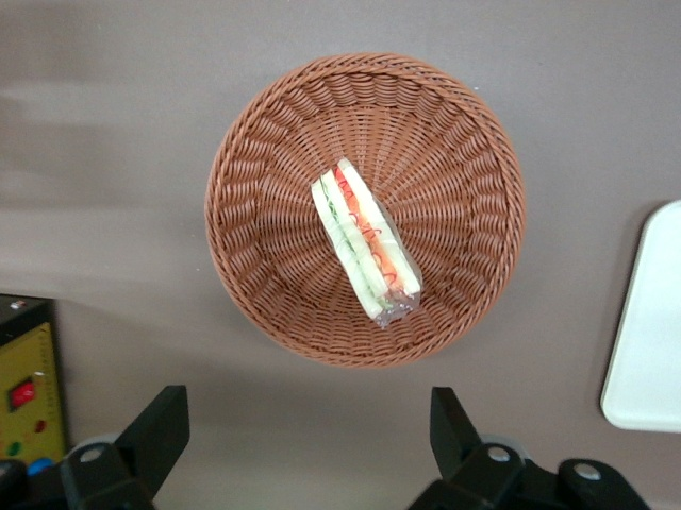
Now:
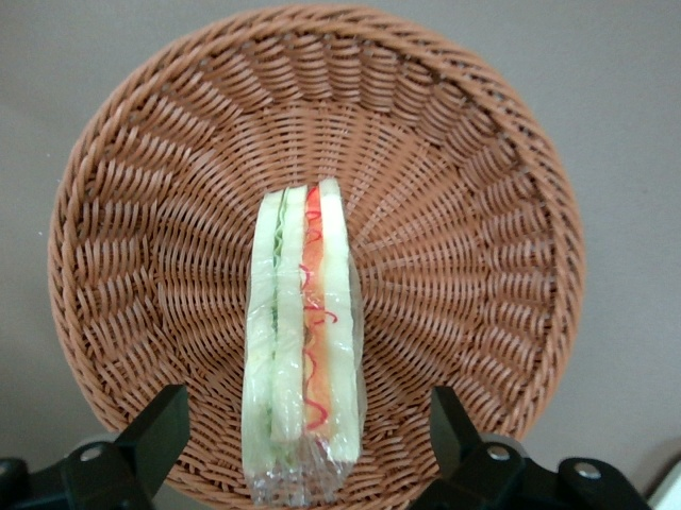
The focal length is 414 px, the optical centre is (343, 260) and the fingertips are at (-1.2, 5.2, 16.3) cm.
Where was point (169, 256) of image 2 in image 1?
[274, 246]
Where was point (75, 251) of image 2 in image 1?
[230, 264]
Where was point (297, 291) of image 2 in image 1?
[354, 226]
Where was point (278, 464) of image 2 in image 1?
[384, 308]
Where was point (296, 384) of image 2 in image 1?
[375, 268]
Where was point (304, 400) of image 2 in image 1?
[382, 274]
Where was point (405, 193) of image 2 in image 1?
[413, 154]
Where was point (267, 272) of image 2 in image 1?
[334, 225]
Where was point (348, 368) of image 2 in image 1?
[396, 250]
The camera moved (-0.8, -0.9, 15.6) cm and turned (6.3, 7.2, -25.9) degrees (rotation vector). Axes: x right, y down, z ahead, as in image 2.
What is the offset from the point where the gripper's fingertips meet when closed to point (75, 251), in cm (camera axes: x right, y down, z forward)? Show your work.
Match in image 1: (230, 264)
Lens distortion: small
Corrected for the turn = (230, 264) rotated by (-6.3, -7.2, 25.9) degrees = (173, 245)
Shift in x = 173 - 75 = 98 px
Pixels from centre = 173 - 343 = -170 px
Depth = (focal length * move right - pixels from centre * move ahead) / shift = (414 * (-0.8) - (-170) * 15.6) / 98 = (-331.2 - (-2652)) / 98 = 2320.8 / 98 = 23.7 cm
Right of the camera ~ -15.5 cm
Down from the camera ~ -0.5 cm
From the fingertips = (right, down, depth) - fingertips = (-15.5, -0.5, 23.7) - (-1.2, 5.2, 16.3) = (-14.3, -5.7, 7.4) cm
Between the fingers? no
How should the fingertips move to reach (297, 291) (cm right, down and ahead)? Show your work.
Match in image 1: (354, 226)
Lens distortion: small
Corrected for the turn = (354, 226) rotated by (-6.3, -7.2, 25.9) degrees = (307, 267)
Shift in y = 267 - 291 = -24 px
Pixels from centre = 267 - 260 = 7 px
Depth = (focal length * move down - pixels from centre * move ahead) / shift = (414 * (-0.9) - 7 * 15.6) / (-24) = (-372.6 - 109.2) / (-24) = -481.8 / (-24) = 20.1 cm
Right of the camera = (x - centre x) * depth / focal length = (297 - 343) * 20.1 / 414 = -2.2 cm
Down from the camera = (y - centre y) * depth / focal length = (291 - 260) * 20.1 / 414 = 1.5 cm
From the fingertips = (right, down, depth) - fingertips = (-2.2, 1.5, 20.1) - (-1.2, 5.2, 16.3) = (-1.0, -3.7, 3.8) cm
Between the fingers? no
